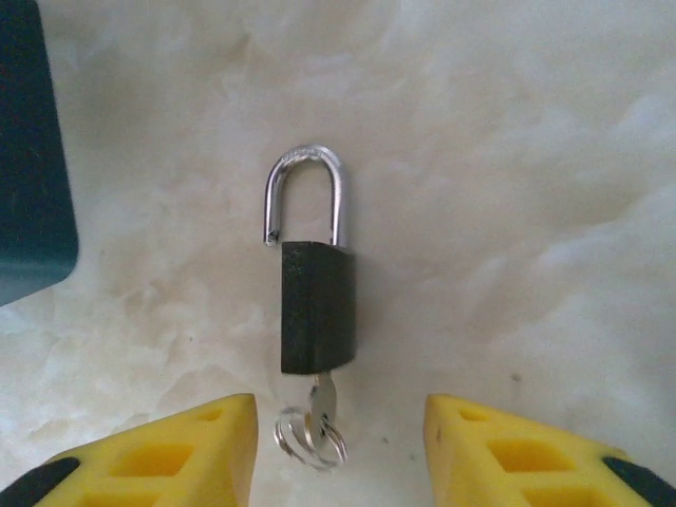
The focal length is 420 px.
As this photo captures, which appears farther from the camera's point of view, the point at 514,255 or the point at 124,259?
the point at 124,259

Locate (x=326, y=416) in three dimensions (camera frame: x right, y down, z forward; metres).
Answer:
(-0.003, 0.040, 0.105)

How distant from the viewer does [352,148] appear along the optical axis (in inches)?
4.69

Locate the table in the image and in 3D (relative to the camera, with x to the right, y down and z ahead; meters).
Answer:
(528, 158), at (0.047, -0.025, 0.103)

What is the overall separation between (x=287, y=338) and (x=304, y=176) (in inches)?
2.13

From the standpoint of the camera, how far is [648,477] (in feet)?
0.193

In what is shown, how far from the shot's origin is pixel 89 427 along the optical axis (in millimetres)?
145

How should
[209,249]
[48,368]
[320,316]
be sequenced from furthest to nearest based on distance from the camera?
[48,368], [209,249], [320,316]

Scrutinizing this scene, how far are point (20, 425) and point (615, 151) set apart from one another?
0.705ft

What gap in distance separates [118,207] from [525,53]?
0.451 ft

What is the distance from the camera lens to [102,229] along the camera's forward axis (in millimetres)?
149

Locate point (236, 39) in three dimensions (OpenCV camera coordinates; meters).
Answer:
(-0.033, -0.072, 0.135)

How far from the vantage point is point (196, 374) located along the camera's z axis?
13.2cm

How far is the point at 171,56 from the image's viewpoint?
0.472 ft

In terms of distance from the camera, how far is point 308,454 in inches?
4.60

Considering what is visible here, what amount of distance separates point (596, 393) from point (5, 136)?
192 mm

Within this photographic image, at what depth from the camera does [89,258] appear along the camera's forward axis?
0.493 ft

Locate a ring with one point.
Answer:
(312, 438)

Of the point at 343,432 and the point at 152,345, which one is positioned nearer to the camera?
the point at 343,432
